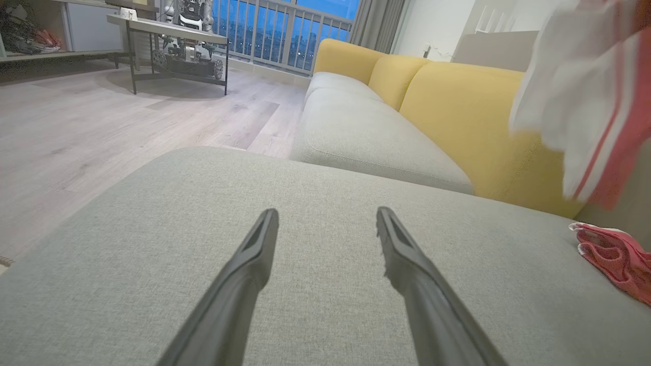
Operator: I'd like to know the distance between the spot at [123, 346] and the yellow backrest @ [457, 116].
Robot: roughly 104.9 centimetres
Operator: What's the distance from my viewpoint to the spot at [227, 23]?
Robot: roughly 305.7 centimetres
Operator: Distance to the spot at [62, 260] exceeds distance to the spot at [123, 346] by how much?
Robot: roughly 5.1 centimetres
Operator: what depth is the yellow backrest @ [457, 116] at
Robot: roughly 92.2 centimetres
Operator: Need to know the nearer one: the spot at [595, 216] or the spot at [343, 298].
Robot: the spot at [343, 298]
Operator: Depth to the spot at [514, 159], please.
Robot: roughly 65.2 centimetres
